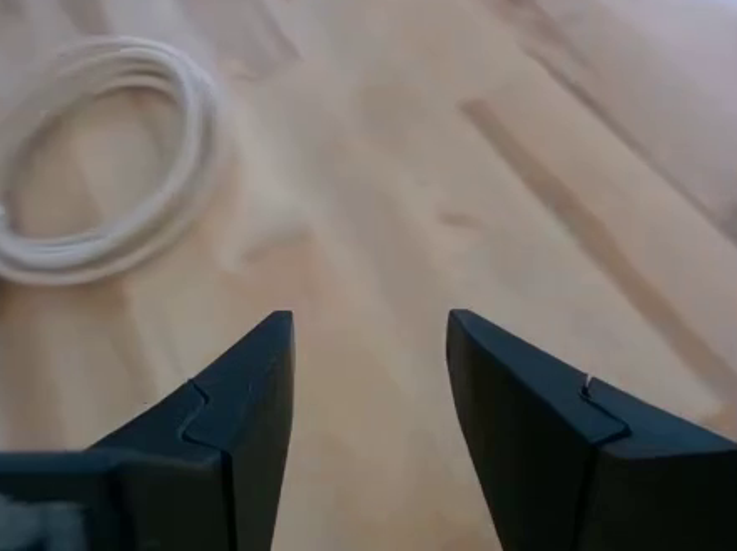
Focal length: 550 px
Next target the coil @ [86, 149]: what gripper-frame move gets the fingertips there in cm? It needs 14.9 cm to the left, 0.2 cm up and 20.6 cm forward.
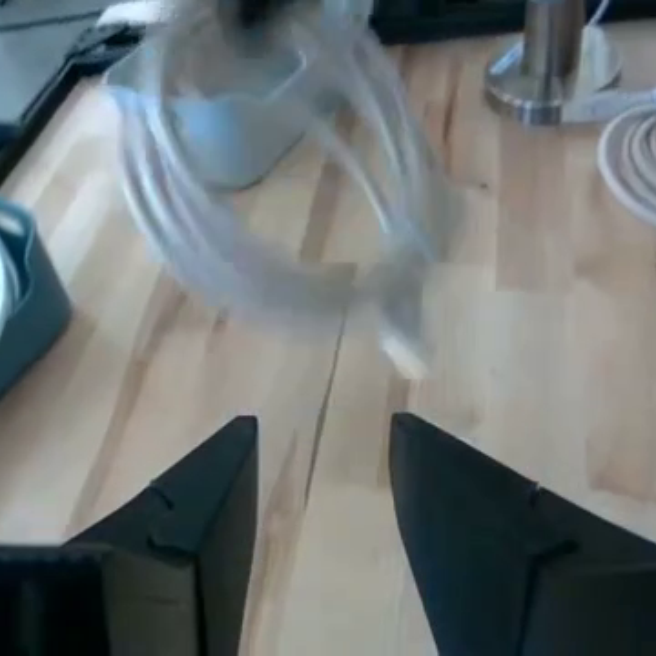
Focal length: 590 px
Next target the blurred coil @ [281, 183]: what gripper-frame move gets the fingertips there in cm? It needs 0.0 cm to the left, 0.8 cm up and 38.7 cm forward.
